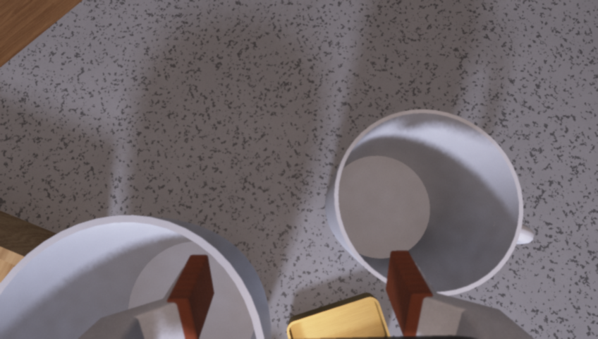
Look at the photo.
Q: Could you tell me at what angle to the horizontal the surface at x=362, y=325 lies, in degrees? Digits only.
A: 0
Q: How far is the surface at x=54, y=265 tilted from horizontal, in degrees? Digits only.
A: 86
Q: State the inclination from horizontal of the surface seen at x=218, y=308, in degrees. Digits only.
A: 0
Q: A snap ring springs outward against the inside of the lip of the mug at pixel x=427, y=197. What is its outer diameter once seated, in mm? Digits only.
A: 93
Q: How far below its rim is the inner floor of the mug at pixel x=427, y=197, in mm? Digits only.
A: 105
